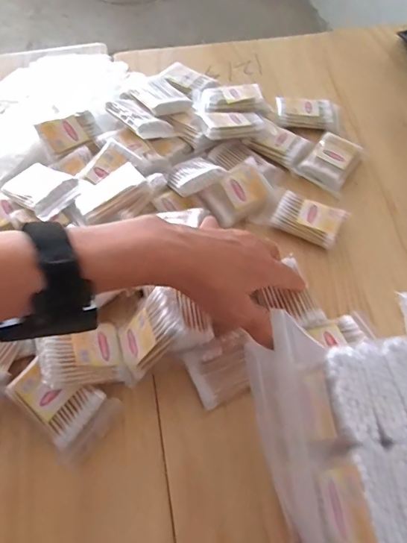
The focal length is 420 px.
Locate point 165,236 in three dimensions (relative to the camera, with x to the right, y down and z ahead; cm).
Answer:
(-2.5, -2.3, 27.8)

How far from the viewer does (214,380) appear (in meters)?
0.38

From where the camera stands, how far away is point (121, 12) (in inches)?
66.67

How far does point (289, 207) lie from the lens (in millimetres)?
473

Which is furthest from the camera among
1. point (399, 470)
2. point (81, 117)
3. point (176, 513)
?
point (81, 117)

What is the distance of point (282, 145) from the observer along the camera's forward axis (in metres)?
0.53

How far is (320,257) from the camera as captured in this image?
0.46 metres

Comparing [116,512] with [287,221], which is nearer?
[116,512]

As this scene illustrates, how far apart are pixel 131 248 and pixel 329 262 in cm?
26.7

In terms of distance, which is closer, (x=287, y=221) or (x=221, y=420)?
(x=221, y=420)

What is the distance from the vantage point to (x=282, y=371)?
0.937ft

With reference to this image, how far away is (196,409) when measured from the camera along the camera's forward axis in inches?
14.78

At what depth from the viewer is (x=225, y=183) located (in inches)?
18.78

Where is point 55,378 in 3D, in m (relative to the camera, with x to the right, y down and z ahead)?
(-0.121, 0.088, 0.343)

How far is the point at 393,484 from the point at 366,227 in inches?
12.79

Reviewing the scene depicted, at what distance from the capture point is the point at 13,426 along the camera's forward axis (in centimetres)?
36.6

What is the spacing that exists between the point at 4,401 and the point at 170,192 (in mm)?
271

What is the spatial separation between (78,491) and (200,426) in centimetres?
11.2

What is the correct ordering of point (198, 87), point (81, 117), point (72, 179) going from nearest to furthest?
1. point (72, 179)
2. point (81, 117)
3. point (198, 87)

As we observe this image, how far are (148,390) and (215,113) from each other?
0.34 metres

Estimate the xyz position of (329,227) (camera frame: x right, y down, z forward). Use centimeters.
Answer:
(13.7, -4.7, 45.5)

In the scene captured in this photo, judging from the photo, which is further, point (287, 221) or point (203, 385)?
point (287, 221)

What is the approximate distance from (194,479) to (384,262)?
0.29 m
